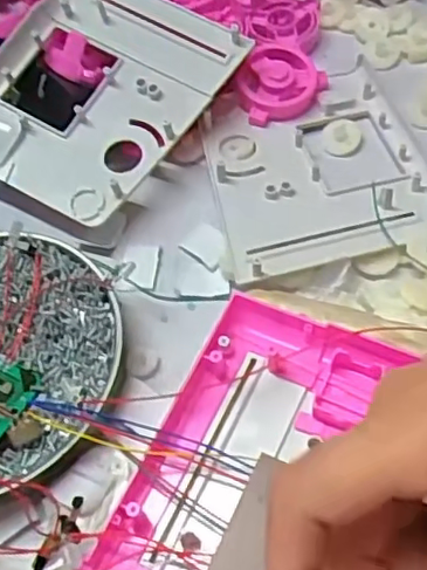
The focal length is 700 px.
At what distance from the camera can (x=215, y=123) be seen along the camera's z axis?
0.42 meters

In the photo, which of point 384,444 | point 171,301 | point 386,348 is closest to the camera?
point 384,444

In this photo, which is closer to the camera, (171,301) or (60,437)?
(60,437)

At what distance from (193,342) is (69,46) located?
0.642 feet

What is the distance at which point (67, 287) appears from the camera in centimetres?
34.8

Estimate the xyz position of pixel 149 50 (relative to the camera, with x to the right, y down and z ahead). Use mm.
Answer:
(-37, -135, 404)

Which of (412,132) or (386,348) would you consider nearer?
(386,348)

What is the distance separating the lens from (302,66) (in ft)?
1.37

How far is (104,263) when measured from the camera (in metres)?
0.38

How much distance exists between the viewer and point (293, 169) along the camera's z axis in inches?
15.30

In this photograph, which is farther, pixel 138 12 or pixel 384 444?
pixel 138 12

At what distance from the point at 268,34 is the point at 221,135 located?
86 mm

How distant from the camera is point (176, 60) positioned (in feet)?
1.30

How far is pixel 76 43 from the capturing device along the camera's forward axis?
412mm

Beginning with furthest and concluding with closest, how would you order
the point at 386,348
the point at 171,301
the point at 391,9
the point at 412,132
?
1. the point at 391,9
2. the point at 412,132
3. the point at 171,301
4. the point at 386,348

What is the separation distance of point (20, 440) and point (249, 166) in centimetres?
18.7

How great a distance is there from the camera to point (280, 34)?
44.7 centimetres

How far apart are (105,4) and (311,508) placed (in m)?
0.33

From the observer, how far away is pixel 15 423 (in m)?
0.32

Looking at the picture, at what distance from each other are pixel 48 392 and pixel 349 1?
12.68 inches

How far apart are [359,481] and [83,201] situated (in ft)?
0.79

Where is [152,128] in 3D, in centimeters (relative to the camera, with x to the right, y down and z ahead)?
(-3.4, -8.7, 39.1)

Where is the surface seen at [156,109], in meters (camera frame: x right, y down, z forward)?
(-0.032, -0.098, 0.393)
